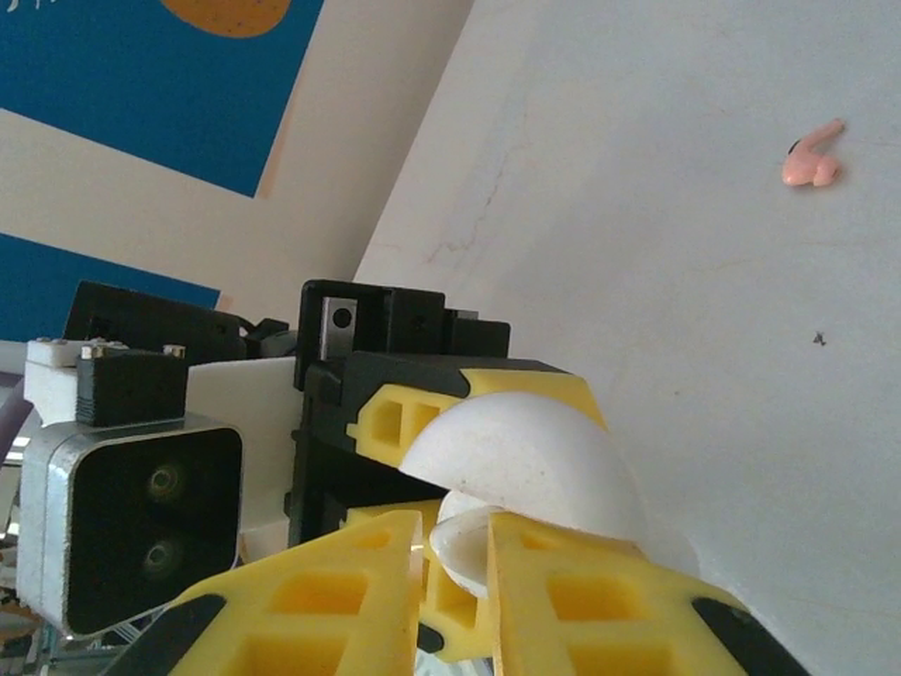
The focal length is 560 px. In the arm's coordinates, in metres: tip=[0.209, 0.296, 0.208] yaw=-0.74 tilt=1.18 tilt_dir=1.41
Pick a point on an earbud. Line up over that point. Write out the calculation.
Earbud: pixel (805, 168)
Going straight down, the gripper lands at: (455, 535)
Gap right in the image ≈ 0.019 m
Gap up in the image ≈ 0.162 m
Image right, in the arm's axes = (cos(yaw), sin(yaw)) = (cos(-0.74), sin(-0.74)) = (0.738, -0.674)
Image up, in the arm's axes = (-sin(yaw), cos(yaw)) = (0.674, 0.738)
Move = gap right × image right + gap up × image up = 0.019 × (0.738, -0.674) + 0.162 × (0.674, 0.738) = (0.123, 0.107) m
New position = tip + move = (0.209, 0.296) + (0.123, 0.107) = (0.332, 0.403) m
Distance to move = √(0.123² + 0.107²) = 0.163 m
Lined up before the move (within 0.02 m)? 0.163 ≥ 0.02, so no
